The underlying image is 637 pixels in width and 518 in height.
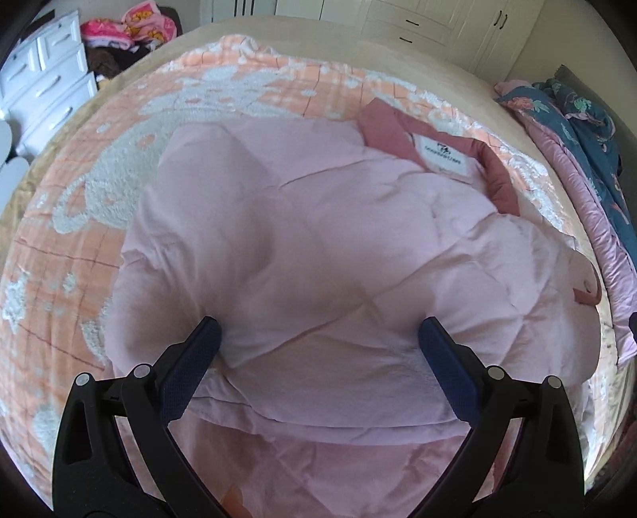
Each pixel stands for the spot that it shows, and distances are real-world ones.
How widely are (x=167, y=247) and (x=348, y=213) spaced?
0.097m

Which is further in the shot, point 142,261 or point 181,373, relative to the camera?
point 142,261

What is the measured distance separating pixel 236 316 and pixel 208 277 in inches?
0.90

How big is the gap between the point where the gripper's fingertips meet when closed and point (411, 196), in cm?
9.1

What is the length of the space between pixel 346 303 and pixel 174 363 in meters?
0.078

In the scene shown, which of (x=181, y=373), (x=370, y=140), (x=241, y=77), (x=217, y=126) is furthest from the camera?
(x=241, y=77)

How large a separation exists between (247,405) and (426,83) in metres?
0.764

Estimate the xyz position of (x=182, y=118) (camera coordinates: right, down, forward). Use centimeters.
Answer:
(-17.0, -17.0, 23.9)

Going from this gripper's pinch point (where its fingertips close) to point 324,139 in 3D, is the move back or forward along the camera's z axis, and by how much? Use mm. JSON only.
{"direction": "forward", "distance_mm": 24}

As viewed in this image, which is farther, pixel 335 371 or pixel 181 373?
pixel 335 371

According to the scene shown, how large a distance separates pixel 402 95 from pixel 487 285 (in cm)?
40.9

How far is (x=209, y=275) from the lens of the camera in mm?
108

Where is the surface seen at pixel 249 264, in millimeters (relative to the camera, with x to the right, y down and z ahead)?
(-32, 5, 113)

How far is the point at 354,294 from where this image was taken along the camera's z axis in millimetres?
113

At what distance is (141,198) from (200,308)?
3.14 inches

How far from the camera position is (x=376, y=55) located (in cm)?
56.6

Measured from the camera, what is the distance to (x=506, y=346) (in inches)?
3.97

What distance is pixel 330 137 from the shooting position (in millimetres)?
157

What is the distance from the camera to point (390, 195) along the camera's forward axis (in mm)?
137

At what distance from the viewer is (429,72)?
623 mm

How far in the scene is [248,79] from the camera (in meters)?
0.317

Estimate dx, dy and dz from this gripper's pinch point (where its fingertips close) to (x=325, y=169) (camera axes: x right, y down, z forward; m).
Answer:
(0.004, -0.086, 0.012)

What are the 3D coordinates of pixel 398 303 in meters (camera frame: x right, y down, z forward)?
(0.039, 0.024, 0.113)

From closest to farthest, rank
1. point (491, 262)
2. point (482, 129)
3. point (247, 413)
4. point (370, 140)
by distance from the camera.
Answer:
1. point (247, 413)
2. point (491, 262)
3. point (370, 140)
4. point (482, 129)

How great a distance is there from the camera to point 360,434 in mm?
95

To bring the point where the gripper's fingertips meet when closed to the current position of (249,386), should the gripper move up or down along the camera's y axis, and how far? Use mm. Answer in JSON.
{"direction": "down", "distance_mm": 25}

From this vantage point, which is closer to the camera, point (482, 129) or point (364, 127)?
point (364, 127)
